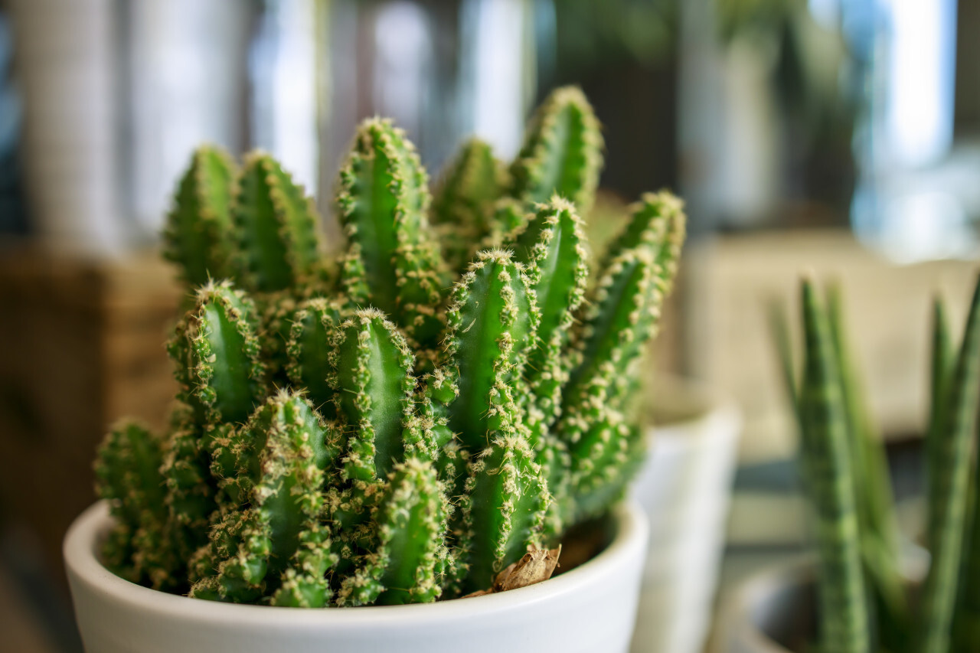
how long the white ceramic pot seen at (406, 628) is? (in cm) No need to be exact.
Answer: 11 centimeters
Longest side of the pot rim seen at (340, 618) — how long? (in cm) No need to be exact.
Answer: 11 centimeters
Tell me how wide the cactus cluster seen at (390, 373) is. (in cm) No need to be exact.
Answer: 11 centimeters
